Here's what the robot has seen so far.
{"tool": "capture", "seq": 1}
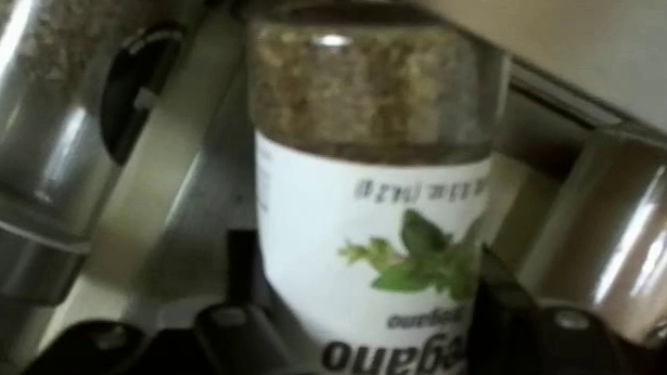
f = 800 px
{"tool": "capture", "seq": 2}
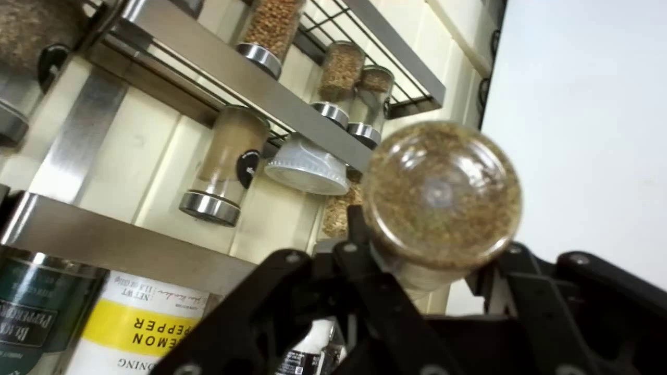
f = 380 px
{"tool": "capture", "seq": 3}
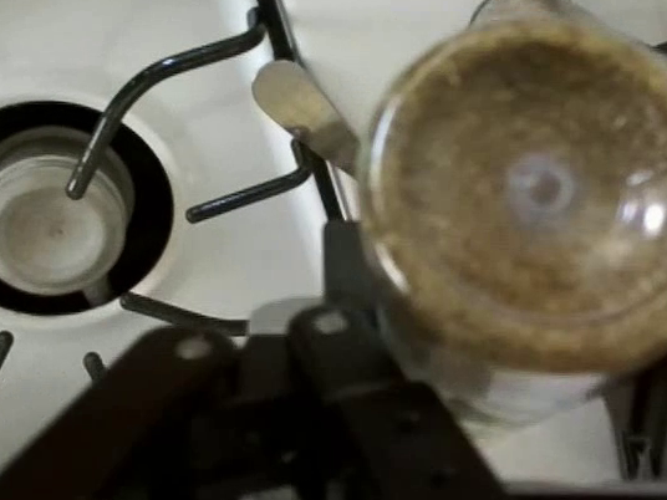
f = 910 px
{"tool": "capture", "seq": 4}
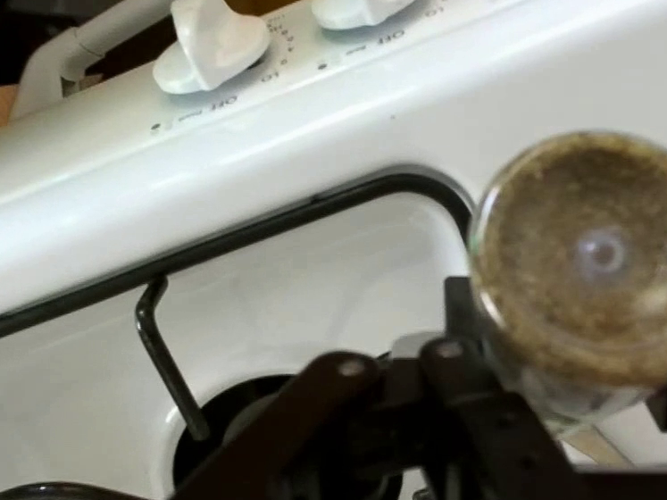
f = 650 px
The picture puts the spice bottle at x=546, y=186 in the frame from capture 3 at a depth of 11 centimetres.
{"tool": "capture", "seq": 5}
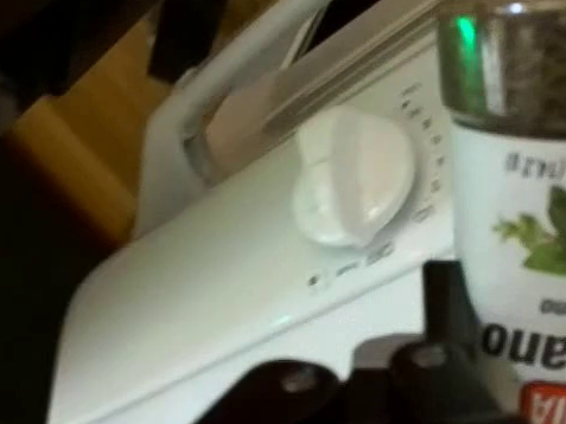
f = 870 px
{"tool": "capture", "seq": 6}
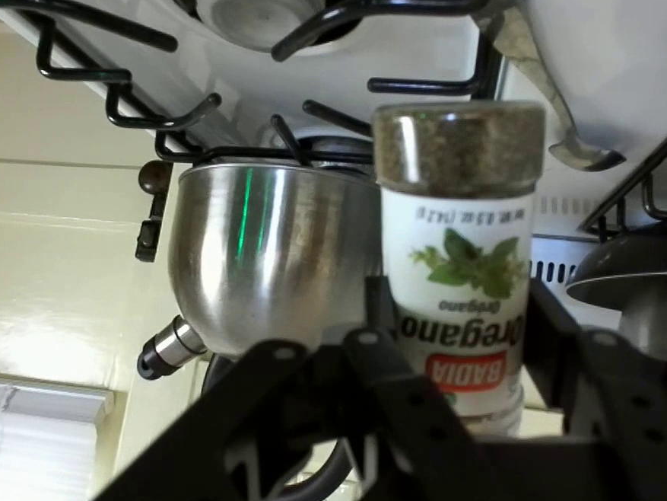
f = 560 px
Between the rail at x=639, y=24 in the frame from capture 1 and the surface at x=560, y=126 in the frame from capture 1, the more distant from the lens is the surface at x=560, y=126 in the frame from capture 1.
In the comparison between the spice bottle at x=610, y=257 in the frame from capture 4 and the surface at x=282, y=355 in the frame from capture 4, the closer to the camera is the spice bottle at x=610, y=257 in the frame from capture 4.
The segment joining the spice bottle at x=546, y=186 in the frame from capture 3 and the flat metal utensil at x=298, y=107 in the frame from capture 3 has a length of 24 centimetres.
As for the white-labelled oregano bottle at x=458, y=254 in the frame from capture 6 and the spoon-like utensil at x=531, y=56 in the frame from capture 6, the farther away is the spoon-like utensil.
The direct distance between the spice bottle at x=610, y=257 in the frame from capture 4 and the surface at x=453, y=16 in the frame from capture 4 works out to 17 centimetres.
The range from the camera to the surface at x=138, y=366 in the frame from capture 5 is 34 centimetres.
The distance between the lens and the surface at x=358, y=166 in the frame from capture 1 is 13 centimetres.
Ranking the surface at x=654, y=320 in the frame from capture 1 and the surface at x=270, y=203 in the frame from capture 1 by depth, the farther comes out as the surface at x=654, y=320 in the frame from capture 1.
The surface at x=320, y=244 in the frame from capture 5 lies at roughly 31 centimetres from the camera.
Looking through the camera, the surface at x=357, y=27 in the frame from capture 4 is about 27 centimetres away.
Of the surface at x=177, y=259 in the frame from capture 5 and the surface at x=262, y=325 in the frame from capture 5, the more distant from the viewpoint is the surface at x=177, y=259 in the frame from capture 5.
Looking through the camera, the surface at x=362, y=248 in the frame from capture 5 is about 30 centimetres away.
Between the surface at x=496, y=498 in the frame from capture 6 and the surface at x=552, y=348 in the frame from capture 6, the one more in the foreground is the surface at x=496, y=498 in the frame from capture 6.
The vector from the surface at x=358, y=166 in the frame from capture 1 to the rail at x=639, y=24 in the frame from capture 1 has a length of 5 centimetres.
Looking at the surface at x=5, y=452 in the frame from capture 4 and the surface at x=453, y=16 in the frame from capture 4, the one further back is the surface at x=5, y=452 in the frame from capture 4.
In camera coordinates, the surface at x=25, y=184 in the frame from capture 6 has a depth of 106 centimetres.
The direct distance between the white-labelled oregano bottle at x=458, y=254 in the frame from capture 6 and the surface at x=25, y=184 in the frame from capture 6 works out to 112 centimetres.
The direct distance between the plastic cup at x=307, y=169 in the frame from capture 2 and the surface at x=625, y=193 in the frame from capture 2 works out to 37 centimetres.
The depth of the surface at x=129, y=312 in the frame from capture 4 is 27 centimetres.
